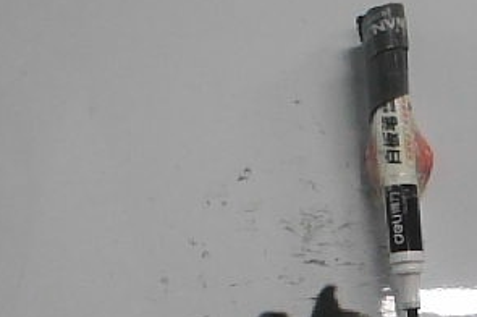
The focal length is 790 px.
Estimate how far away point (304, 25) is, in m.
0.368
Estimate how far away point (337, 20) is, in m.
0.368
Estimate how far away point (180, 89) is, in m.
0.363
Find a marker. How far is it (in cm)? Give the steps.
Position in the image: (400, 159)
Endpoints: (367, 168), (432, 163)
Size in pixels = √((432 − 367)² + (168 − 163)²) = 65 px
True size ≈ 2.8 cm
Distance from the camera = focal length × true size ÷ size in pixels = 790 × 2.8 ÷ 65 = 34.0 cm
